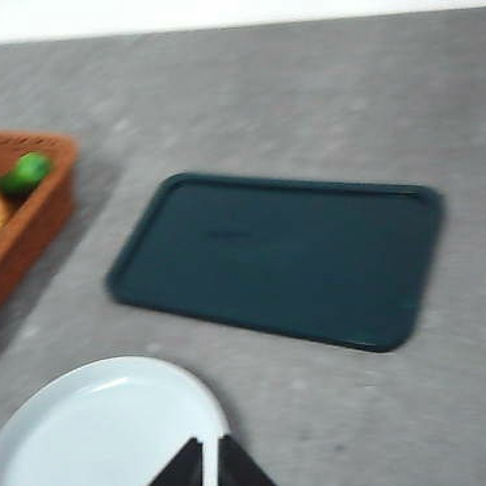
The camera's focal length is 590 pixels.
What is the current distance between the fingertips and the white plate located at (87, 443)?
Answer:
33.5 cm.
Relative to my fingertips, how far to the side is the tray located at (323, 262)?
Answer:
9.3 cm right.
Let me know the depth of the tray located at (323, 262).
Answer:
47.6 cm.
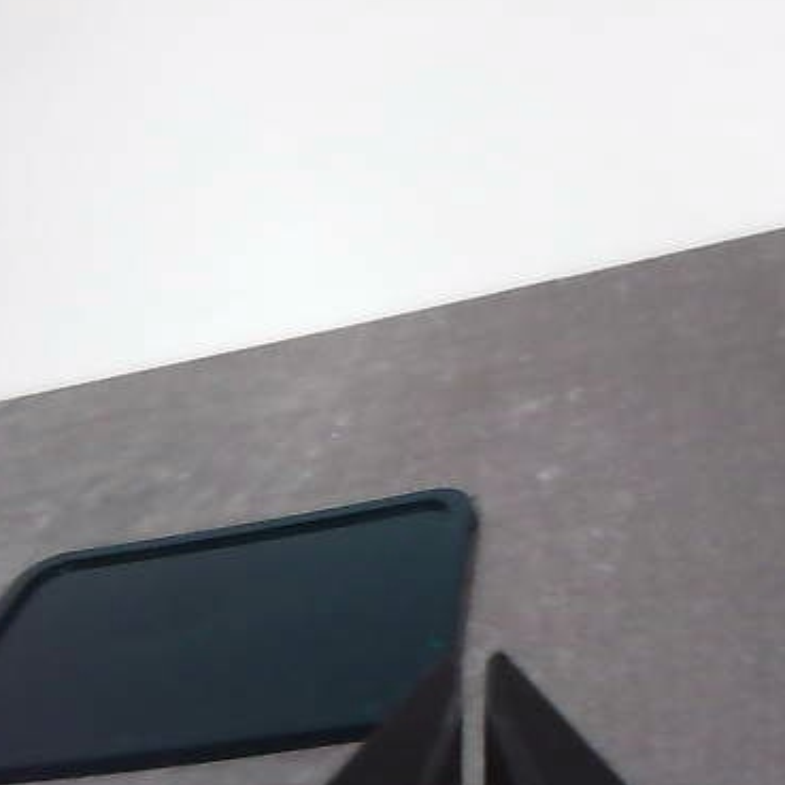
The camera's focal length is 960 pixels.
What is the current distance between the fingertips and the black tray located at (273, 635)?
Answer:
33.8 cm.
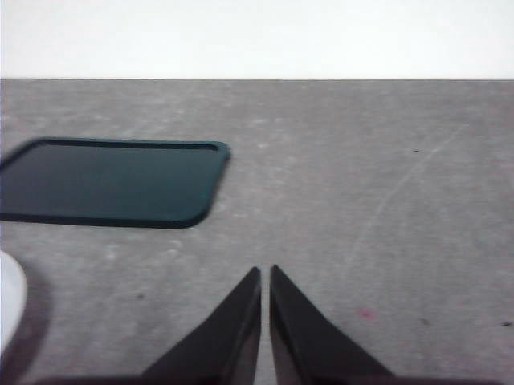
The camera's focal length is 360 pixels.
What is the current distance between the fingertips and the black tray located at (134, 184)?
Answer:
29.6 cm.
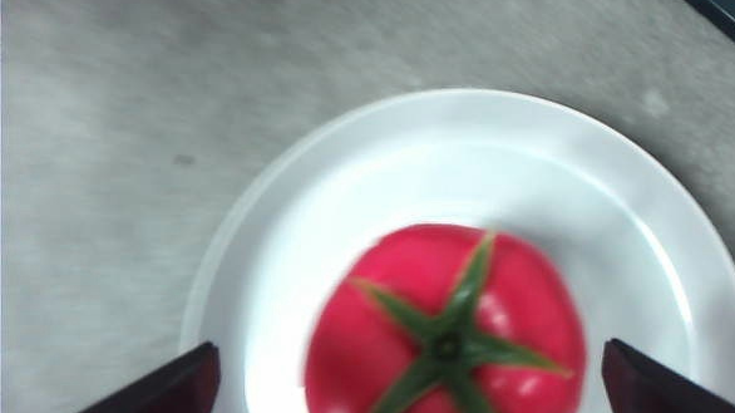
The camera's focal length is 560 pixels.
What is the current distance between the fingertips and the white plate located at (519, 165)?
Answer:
10.1 cm.
